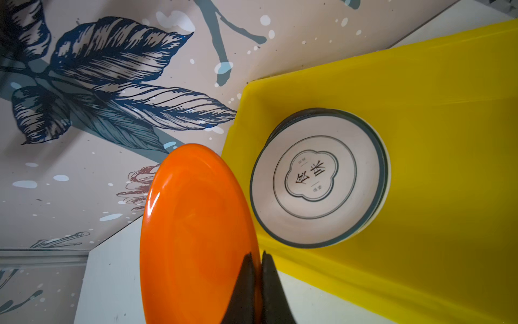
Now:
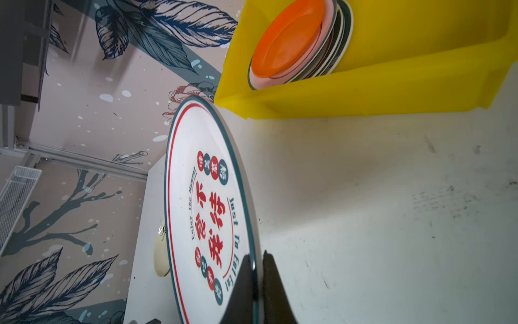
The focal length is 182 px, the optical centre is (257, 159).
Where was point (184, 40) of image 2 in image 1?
[158, 123]
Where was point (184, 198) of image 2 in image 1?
out of view
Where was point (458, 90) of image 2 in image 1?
out of view
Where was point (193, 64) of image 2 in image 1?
[167, 146]
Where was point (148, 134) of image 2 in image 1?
[93, 214]
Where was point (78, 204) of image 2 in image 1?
out of view
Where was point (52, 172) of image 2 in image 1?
out of view
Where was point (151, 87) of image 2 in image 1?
[102, 170]
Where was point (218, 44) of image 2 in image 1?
[203, 128]
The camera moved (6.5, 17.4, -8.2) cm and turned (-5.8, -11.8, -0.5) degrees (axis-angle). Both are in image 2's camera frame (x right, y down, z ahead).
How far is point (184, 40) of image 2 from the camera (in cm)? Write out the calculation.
In image 1: (158, 123)
Lens distortion: small, but non-square pixels can throw off triangulation
Estimated depth ≈ 44.7 cm
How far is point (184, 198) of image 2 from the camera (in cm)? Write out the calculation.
In image 1: out of view, so can't triangulate
Estimated depth ≈ 21.1 cm
